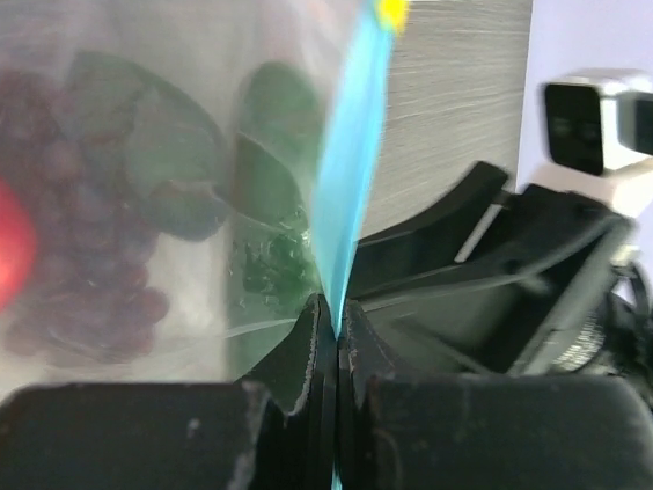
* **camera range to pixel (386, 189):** 50 centimeters
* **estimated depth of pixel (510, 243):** 17 centimeters
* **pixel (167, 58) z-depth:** 30 centimeters
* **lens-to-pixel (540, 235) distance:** 17 centimeters
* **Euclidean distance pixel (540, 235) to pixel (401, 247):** 6 centimeters
